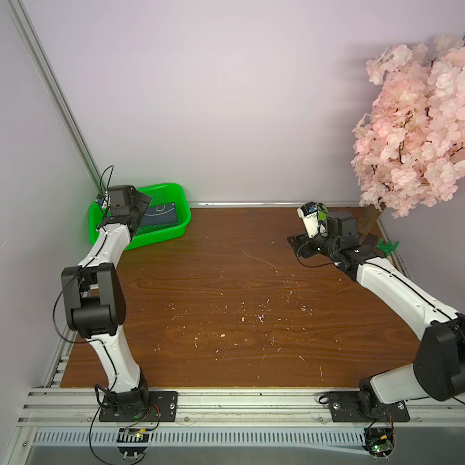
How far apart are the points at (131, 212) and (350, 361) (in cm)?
77.2
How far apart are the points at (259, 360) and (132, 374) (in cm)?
36.4
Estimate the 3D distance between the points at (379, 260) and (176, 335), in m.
0.621
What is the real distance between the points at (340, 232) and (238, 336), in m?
0.457
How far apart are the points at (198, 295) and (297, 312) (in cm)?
33.7
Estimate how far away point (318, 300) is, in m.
0.947
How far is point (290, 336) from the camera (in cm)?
87.0
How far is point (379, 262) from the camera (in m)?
0.582
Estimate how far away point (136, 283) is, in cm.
99.7
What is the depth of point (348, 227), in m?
0.648
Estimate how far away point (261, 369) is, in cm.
81.2
